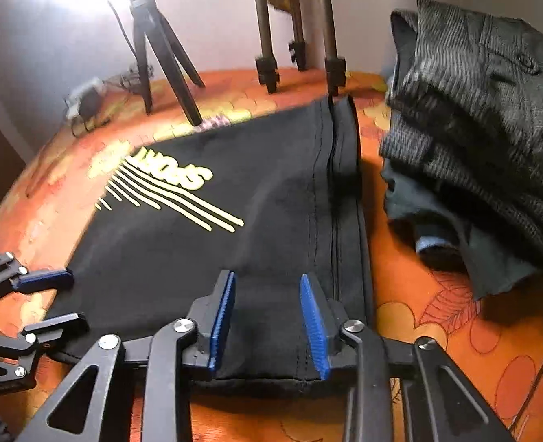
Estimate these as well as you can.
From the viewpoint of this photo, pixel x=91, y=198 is 22.8 cm away.
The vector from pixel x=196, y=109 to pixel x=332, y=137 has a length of 19.0 cm.
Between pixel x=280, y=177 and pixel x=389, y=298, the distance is 10.1 cm.
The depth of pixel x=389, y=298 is 13.5 cm.
